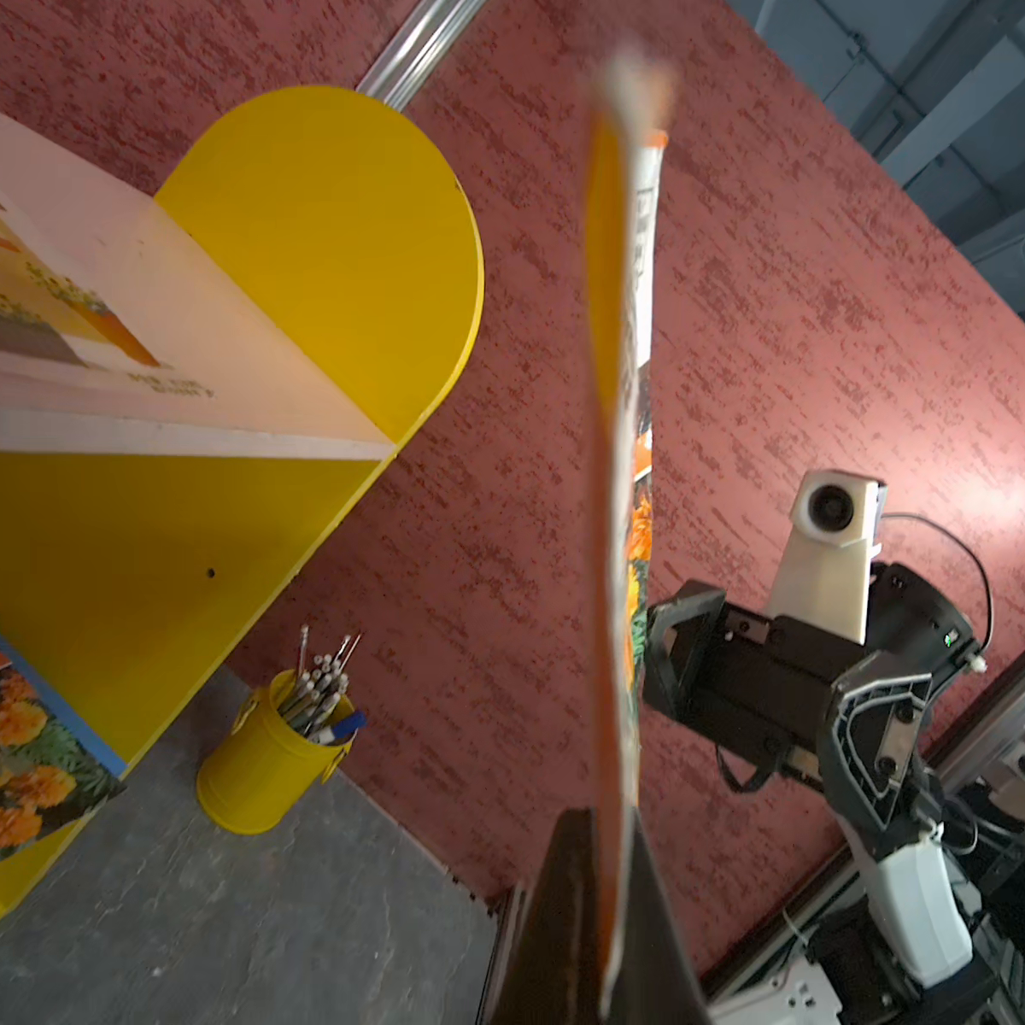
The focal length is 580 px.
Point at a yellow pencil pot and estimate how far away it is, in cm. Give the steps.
Pixel: (265, 766)
Edges: (235, 725), (298, 799)
Size in the image = √((298 − 235)² + (799 − 725)²) = 97 px
True size ≈ 9.0 cm
Depth = focal length × true size ÷ size in the image = 580 × 9.0 ÷ 97 = 53.8 cm
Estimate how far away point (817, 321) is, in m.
0.69
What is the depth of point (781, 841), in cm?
76.7
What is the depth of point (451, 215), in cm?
33.3
